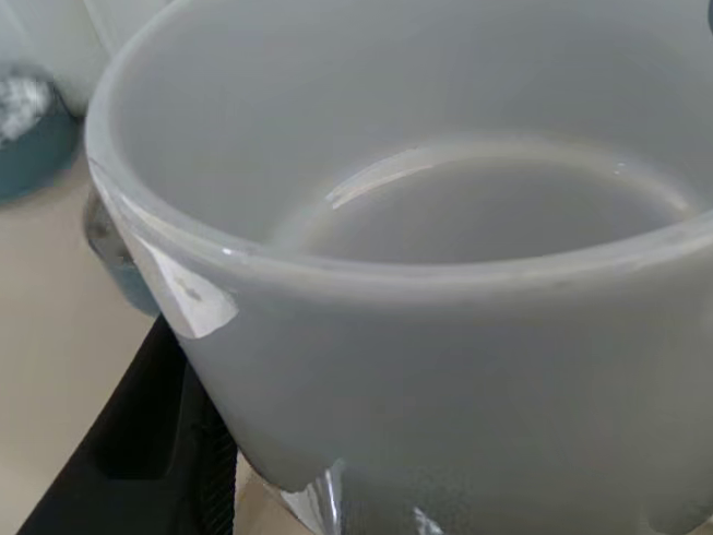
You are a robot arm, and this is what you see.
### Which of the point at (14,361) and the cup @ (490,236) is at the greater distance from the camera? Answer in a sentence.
It's the point at (14,361).

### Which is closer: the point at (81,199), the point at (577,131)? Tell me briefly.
Should be the point at (577,131).

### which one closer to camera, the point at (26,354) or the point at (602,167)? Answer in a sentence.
The point at (602,167) is the nearer one.

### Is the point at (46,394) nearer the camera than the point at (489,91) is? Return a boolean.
False

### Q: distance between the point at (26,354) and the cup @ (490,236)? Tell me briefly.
~448 millimeters

